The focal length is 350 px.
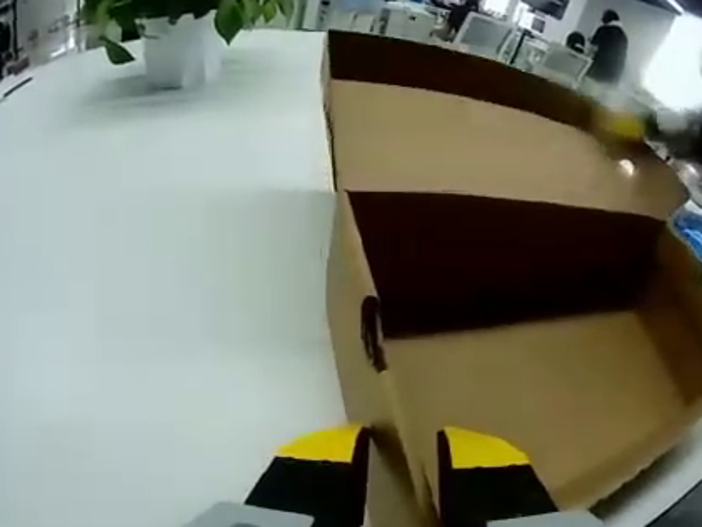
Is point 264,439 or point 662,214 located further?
point 662,214

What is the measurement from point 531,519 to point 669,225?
0.968 ft

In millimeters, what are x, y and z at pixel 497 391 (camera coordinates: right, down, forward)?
(85, 77, 186)

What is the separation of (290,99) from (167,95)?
0.656ft

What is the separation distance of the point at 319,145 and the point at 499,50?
8.761 feet

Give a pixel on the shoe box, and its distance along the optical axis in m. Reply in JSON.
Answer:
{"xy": [556, 366], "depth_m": 0.198}

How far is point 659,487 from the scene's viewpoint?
0.441 ft

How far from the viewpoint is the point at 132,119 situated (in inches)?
15.14

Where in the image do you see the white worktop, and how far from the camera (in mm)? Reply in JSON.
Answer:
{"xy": [105, 282], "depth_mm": 210}

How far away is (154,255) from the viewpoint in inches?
9.20

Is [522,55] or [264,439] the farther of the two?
[522,55]

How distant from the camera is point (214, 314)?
209mm

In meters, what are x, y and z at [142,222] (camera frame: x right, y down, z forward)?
(-0.176, -0.033, 0.255)

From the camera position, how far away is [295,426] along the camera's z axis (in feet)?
0.55

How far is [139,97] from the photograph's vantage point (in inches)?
17.30

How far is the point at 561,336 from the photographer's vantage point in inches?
8.69

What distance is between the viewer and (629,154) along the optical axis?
24.8 cm

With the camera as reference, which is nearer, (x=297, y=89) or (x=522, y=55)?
(x=297, y=89)

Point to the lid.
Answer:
(472, 132)

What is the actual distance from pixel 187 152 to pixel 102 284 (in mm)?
182
